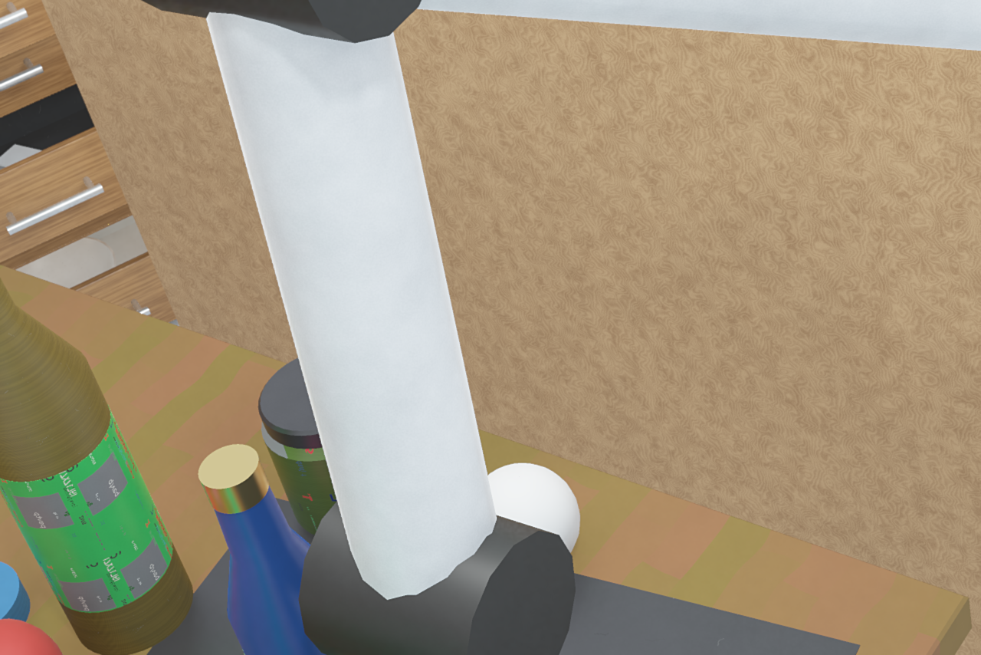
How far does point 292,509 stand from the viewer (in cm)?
122.8

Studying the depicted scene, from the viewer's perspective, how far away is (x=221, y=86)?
1.823 meters

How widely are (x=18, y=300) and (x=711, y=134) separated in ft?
1.772

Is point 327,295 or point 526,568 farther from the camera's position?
point 526,568

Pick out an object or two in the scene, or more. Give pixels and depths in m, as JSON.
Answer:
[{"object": "bottle", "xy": [257, 554], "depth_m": 0.953}]

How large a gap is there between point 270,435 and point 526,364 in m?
0.663

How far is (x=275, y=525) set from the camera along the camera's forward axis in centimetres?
95.2

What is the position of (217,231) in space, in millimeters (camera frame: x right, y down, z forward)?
(-278, -98, 1998)

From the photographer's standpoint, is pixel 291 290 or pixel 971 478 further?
pixel 971 478

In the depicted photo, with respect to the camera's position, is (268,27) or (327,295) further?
(327,295)

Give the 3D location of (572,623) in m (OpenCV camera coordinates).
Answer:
(0.047, 0.169, 1.122)

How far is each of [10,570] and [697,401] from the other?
67.2cm

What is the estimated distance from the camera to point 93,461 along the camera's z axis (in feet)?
3.606

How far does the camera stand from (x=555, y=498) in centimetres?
112.3

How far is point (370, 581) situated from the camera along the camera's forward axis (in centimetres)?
88.1

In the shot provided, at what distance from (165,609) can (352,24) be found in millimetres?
572

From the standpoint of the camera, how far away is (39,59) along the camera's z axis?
2.257 meters

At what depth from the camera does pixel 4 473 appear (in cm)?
109.0
